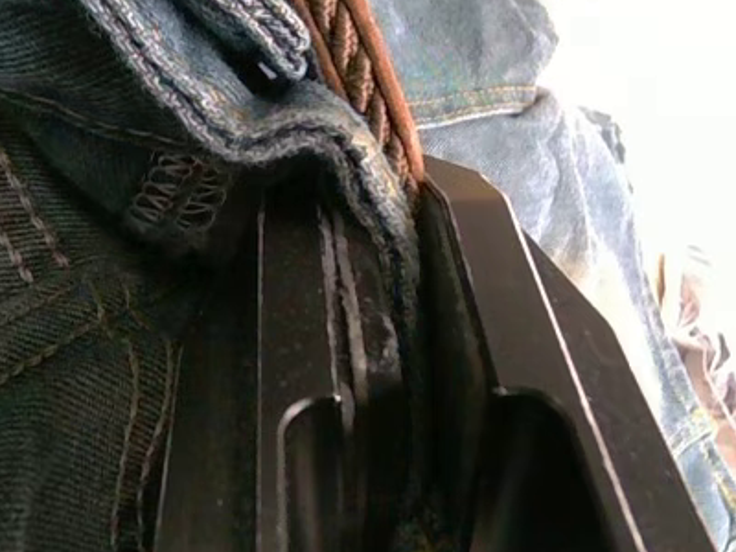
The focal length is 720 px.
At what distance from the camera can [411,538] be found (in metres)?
0.070

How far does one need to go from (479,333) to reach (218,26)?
0.039 m

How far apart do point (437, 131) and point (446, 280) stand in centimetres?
17.1

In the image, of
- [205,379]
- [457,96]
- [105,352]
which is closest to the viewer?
[205,379]

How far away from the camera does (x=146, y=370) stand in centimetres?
9.2

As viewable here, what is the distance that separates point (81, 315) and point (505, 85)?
0.212 metres

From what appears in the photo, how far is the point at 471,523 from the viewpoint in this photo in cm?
6.6

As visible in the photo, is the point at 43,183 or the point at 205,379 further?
the point at 43,183

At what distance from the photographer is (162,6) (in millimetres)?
66

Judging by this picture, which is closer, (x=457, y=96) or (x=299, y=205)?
(x=299, y=205)

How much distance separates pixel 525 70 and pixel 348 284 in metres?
0.231

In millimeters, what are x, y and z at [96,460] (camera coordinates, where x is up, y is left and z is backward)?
(-21, 32, -84)

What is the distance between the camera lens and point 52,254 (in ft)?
0.291

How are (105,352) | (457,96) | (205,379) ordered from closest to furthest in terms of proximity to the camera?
(205,379), (105,352), (457,96)

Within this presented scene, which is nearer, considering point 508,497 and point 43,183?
point 508,497

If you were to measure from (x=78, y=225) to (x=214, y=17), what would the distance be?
0.038 m

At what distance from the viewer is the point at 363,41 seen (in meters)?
0.078

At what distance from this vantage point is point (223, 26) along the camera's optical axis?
0.069m

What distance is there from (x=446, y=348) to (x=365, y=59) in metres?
0.033

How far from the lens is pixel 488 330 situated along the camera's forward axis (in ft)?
0.208

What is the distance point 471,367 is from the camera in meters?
0.062

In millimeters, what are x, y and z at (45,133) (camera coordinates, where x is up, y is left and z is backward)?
(18, 41, -88)

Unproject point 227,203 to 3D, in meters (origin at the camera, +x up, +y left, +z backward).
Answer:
(0.009, 0.017, -0.086)
